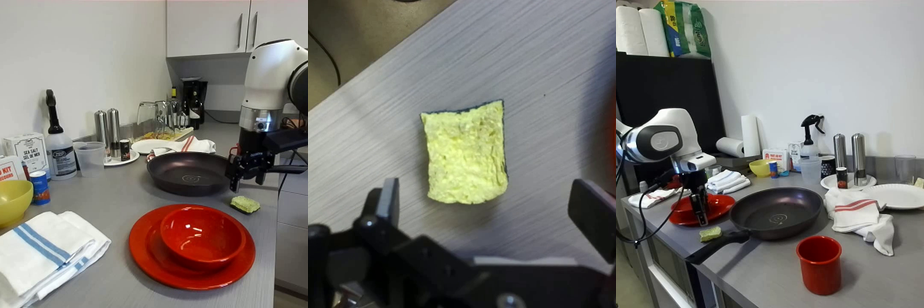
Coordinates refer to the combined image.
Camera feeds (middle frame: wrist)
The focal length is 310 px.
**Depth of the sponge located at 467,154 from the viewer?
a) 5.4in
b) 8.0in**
b

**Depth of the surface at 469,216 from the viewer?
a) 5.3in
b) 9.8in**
b

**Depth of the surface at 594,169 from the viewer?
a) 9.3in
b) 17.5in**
a

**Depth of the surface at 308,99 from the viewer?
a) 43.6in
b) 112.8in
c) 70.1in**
a

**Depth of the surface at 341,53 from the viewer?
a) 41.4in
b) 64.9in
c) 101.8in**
a

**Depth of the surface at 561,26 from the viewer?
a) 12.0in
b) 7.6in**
b

